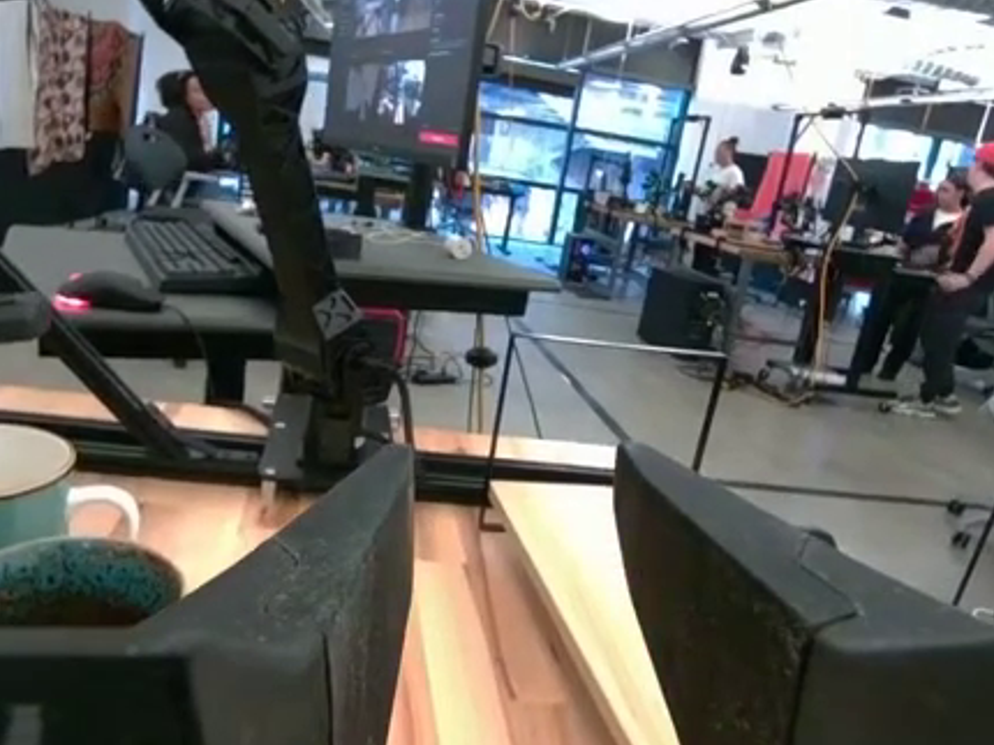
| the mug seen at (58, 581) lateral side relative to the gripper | left |
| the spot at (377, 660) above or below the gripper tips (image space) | below |
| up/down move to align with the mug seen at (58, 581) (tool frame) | down 0.175 metres |
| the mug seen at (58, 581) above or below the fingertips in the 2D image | below |
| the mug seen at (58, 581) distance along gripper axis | 0.196 metres |
